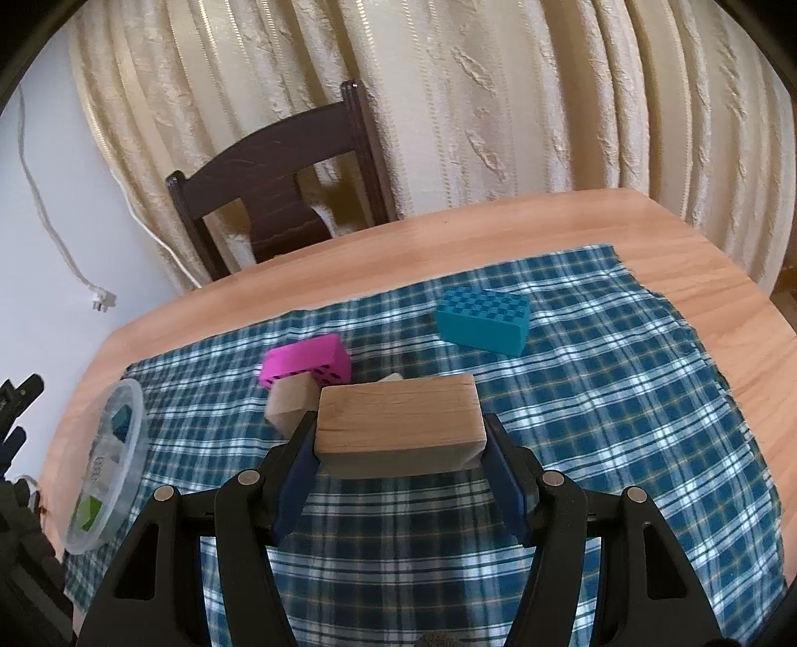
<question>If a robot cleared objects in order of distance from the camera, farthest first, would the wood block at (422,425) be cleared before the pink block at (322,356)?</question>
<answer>no</answer>
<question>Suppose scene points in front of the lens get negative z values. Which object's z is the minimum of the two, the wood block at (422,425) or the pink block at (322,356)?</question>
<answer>the pink block</answer>
